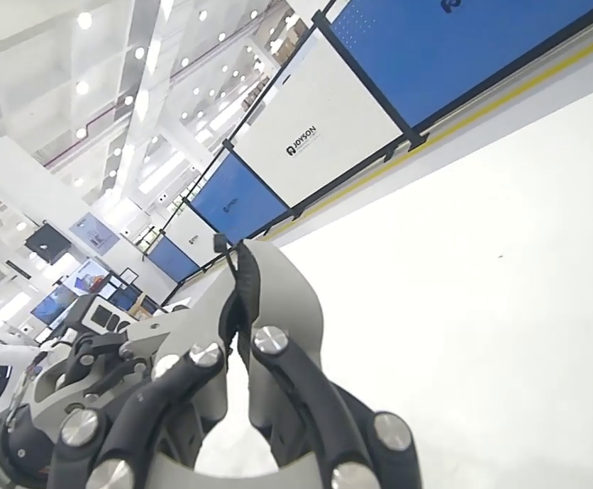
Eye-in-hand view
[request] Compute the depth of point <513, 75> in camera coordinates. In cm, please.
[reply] 216.6 centimetres
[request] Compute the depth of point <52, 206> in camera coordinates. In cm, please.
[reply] 435.6 centimetres
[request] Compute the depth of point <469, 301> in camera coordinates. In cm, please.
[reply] 28.9 centimetres
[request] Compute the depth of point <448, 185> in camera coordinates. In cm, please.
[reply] 45.9 centimetres
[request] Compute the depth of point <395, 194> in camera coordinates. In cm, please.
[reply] 55.4 centimetres
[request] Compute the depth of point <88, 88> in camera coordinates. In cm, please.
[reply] 565.2 centimetres
